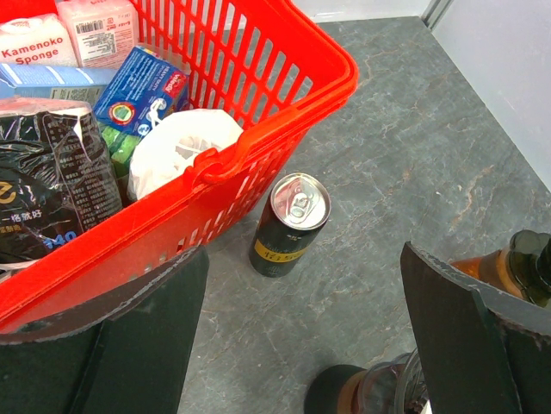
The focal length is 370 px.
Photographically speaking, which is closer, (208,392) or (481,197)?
(208,392)

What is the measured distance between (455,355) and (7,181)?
0.280m

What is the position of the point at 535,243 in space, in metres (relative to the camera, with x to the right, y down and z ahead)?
(0.275, 0.039, 0.367)

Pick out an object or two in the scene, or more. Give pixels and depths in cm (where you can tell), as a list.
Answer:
- red basket [282, 52]
- black can [292, 222]: 31.2 cm

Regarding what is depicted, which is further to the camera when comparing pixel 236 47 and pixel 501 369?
pixel 236 47

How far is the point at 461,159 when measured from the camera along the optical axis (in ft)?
1.965

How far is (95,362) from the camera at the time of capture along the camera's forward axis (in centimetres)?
7.3

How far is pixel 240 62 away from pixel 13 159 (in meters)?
0.197

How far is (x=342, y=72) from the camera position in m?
0.276

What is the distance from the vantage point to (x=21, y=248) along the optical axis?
0.889ft

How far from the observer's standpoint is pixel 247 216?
0.466m

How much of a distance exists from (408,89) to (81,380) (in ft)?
2.243

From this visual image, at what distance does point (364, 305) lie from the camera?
1.465 feet

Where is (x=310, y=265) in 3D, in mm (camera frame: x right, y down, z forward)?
(44, 72, 457)

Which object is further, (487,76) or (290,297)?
(487,76)

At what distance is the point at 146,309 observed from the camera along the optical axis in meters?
0.094

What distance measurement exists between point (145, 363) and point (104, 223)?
4.47 inches

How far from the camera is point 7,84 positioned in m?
0.355
